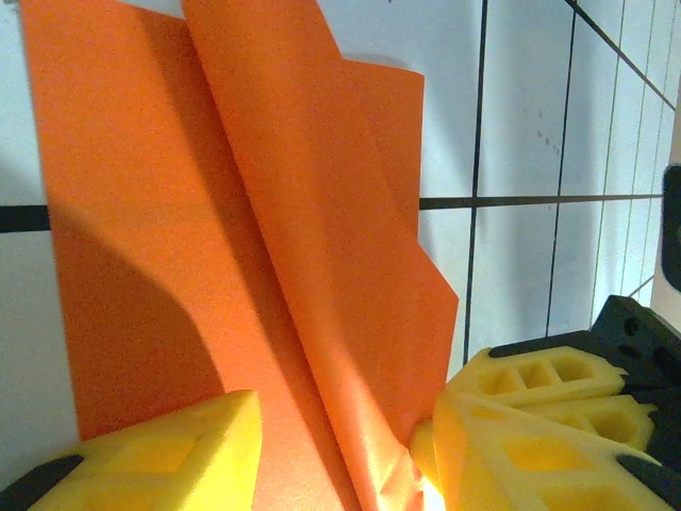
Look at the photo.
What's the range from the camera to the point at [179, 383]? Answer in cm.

Approx. 8.4 centimeters.

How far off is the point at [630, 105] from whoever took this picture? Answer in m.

Approx. 0.333 meters.

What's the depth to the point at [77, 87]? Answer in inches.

Approx. 2.6 inches.

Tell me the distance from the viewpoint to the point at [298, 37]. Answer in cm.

Approx. 8.7 centimeters.

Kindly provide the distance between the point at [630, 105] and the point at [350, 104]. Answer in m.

Approx. 0.338 meters.

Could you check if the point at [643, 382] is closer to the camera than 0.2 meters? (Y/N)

Y.

